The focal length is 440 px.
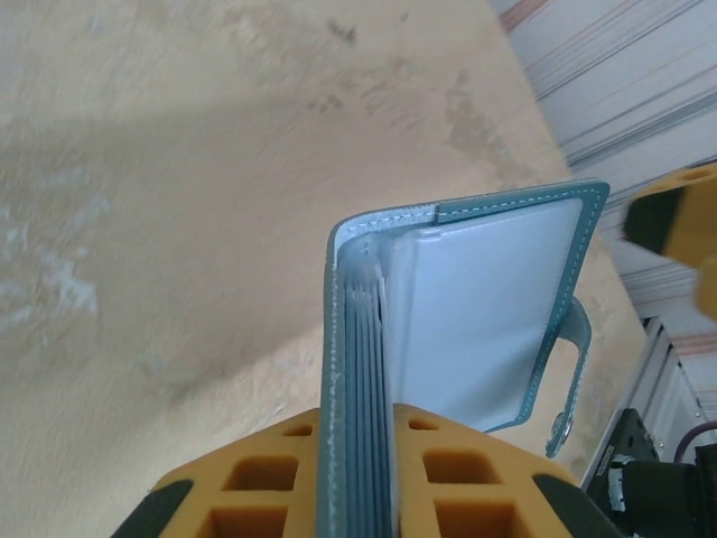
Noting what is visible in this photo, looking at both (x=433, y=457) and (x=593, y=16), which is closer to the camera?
(x=433, y=457)

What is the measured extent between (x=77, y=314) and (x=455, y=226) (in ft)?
0.536

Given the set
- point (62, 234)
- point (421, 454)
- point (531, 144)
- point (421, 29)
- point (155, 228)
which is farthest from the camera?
point (531, 144)

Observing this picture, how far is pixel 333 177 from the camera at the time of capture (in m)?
0.299

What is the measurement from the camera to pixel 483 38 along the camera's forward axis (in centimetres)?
51.7

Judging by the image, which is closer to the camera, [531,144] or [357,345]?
[357,345]

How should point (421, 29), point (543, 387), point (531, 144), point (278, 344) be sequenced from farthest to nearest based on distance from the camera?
point (531, 144)
point (421, 29)
point (543, 387)
point (278, 344)

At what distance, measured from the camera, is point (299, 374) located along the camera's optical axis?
0.241 meters

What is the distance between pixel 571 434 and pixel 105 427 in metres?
0.382

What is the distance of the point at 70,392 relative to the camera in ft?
0.571

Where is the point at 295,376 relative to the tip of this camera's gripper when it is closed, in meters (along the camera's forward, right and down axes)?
(0.145, -0.033, 0.026)

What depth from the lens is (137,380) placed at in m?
0.191

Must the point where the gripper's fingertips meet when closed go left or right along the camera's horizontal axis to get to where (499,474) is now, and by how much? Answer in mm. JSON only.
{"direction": "right", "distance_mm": 21}

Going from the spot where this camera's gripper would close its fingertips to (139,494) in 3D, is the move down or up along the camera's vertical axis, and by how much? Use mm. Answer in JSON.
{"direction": "down", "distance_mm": 60}

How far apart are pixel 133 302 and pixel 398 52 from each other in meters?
0.319

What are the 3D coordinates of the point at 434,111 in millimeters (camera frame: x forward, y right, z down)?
(403, 74, -143)

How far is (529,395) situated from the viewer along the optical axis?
0.528 feet

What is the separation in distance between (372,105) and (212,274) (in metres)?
0.201

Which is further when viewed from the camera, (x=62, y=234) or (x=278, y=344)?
(x=278, y=344)

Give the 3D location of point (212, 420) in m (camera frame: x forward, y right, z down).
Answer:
(0.205, -0.067, 0.073)

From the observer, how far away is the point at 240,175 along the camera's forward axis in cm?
25.4

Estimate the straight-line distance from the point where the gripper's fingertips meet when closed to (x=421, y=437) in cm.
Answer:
2.2

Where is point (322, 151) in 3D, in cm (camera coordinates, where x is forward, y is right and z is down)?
(29.9, -2.2, -7.8)

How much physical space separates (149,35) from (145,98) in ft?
0.138

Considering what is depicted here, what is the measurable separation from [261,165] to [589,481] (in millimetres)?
397

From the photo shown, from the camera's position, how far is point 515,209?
114 mm

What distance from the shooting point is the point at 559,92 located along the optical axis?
60.9 cm
